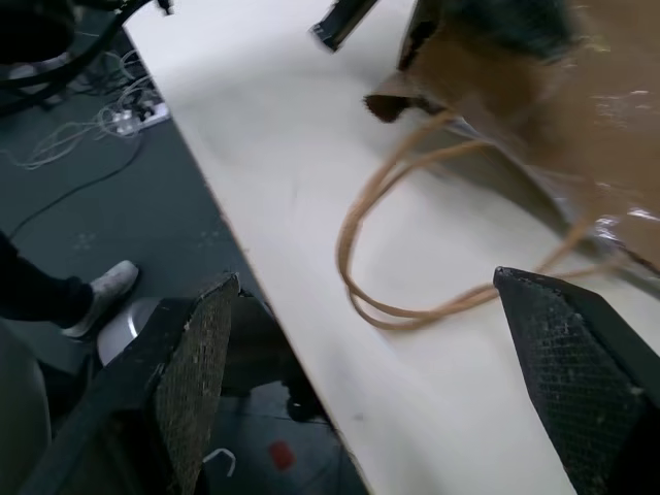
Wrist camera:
How far does the camera sit from the spot at pixel (250, 213)?
[A] 10.2 inches
[B] 4.9 inches

A

Distance of the spot at pixel (340, 429) relative to the handles at (421, 312)?
[A] 2.5 inches
[B] 1.8 inches

A

The spot at pixel (607, 333) is it farther from camera than the spot at pixel (438, 309)?
[A] No
[B] Yes

A

